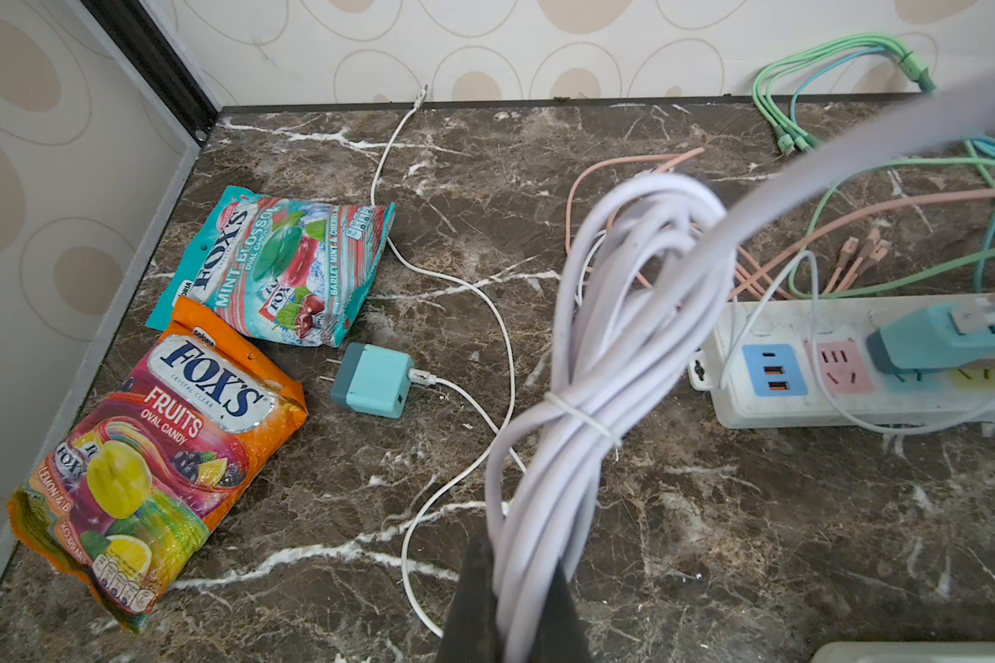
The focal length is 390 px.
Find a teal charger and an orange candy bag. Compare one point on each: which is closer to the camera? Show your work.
Teal charger: pixel (371, 381), depth ~ 26.1 cm
Orange candy bag: pixel (120, 504), depth ~ 23.3 cm
Depths: 23.3 < 26.1
Closer: orange candy bag
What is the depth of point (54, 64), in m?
0.330
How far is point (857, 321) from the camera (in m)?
0.265
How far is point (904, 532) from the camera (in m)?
0.239
